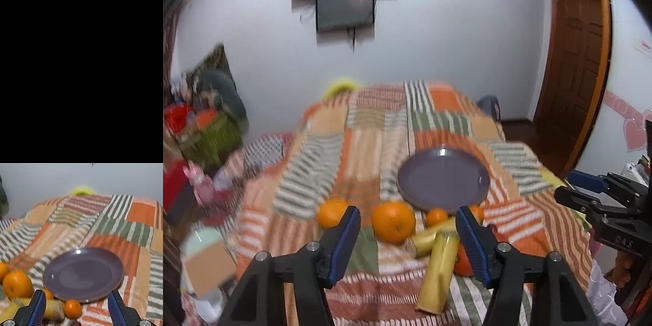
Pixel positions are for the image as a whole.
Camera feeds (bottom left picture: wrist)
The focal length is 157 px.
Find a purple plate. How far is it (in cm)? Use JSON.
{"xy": [83, 275], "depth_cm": 36.7}
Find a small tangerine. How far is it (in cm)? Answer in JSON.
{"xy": [73, 308], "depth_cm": 26.4}
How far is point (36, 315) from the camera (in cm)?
8.8
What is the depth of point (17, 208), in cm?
162.7
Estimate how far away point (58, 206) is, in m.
0.651
